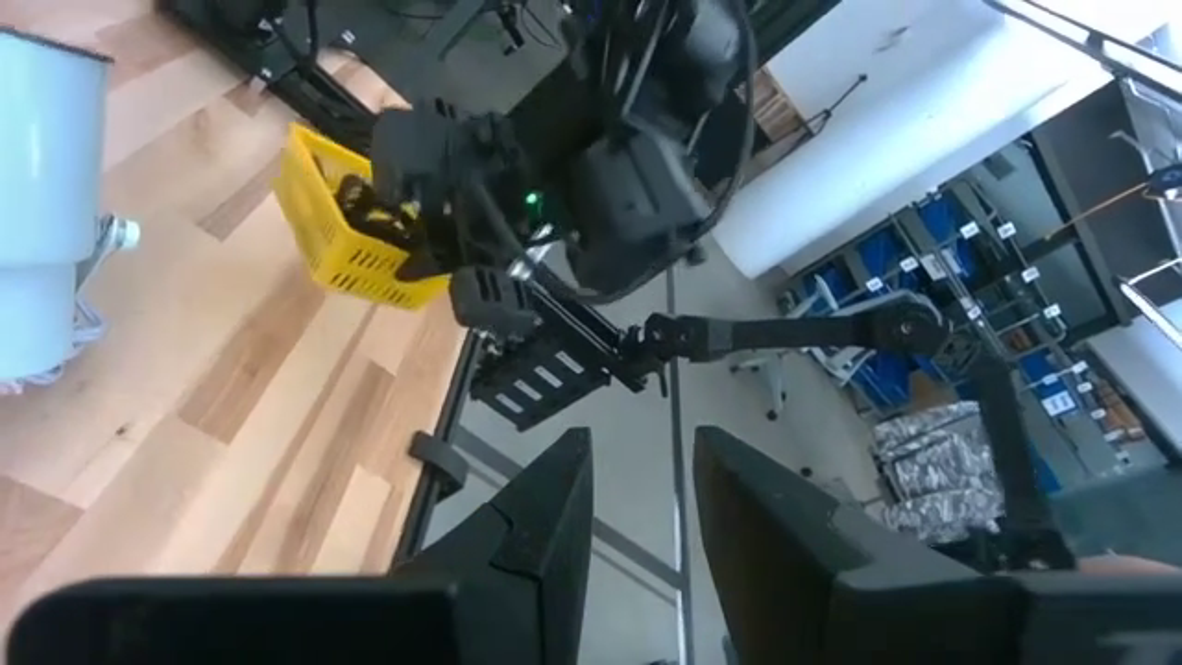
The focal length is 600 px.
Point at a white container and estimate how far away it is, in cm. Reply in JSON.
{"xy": [50, 72], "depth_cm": 24.2}
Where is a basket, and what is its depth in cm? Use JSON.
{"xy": [355, 261], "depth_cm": 41.7}
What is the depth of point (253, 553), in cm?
38.5
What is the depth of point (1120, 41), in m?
2.906
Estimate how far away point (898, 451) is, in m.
3.226
